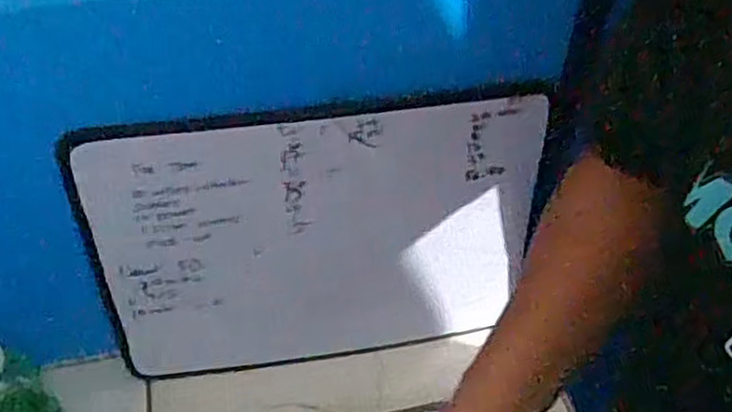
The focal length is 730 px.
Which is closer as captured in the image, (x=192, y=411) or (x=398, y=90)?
(x=398, y=90)

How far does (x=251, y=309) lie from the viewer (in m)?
0.69

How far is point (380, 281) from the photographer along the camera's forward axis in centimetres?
69.7

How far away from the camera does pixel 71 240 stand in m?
0.61

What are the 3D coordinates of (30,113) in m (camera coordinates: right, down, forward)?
(-0.238, -0.066, 0.523)

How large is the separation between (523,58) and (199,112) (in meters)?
0.25

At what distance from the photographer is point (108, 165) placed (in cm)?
56.3

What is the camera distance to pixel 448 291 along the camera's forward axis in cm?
72.3

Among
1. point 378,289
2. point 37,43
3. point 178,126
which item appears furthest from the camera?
point 378,289

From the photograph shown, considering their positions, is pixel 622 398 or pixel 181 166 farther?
pixel 181 166

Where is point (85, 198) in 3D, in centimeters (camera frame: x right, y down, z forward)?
(-22.2, -0.6, 58.2)

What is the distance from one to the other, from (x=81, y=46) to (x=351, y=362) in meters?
0.41

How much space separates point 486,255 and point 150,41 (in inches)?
14.44

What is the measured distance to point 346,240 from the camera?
0.65m

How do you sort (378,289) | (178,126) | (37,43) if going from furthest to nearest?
(378,289), (178,126), (37,43)

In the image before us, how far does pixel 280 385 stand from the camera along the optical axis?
733 mm

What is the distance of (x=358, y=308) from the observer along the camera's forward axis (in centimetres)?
71.5

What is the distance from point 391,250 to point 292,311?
0.12 meters

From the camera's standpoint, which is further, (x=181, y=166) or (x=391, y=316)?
(x=391, y=316)

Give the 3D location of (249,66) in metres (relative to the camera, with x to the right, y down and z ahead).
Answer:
(-0.084, -0.100, 0.526)

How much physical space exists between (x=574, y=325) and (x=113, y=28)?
374 mm

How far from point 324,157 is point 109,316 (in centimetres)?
25.7

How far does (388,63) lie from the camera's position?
547 millimetres
